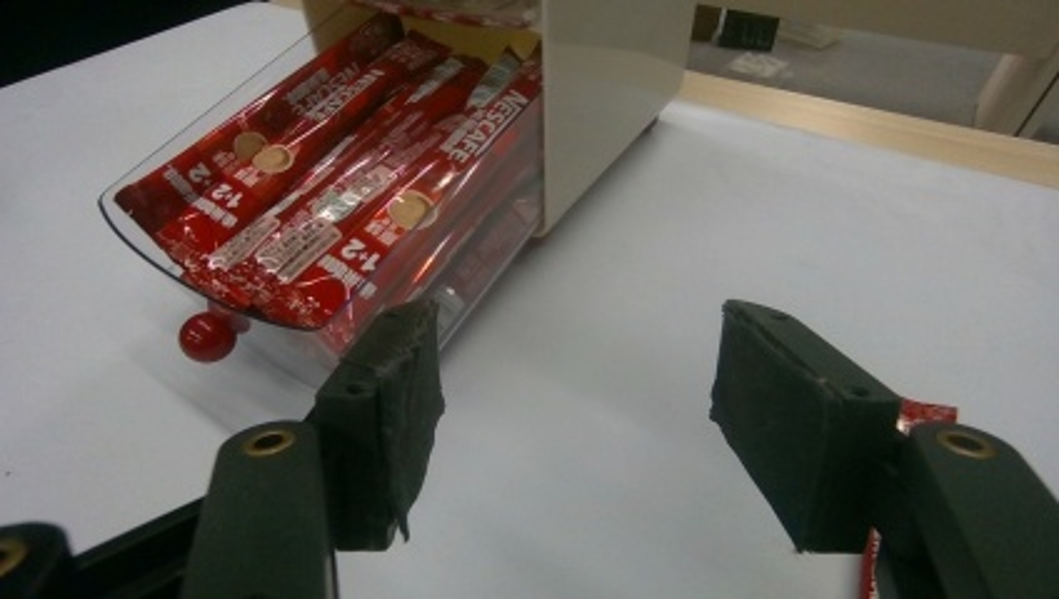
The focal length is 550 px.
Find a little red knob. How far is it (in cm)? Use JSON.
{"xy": [208, 335], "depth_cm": 18.0}
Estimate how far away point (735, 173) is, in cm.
29.8
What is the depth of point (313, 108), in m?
0.231
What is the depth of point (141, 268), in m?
0.261
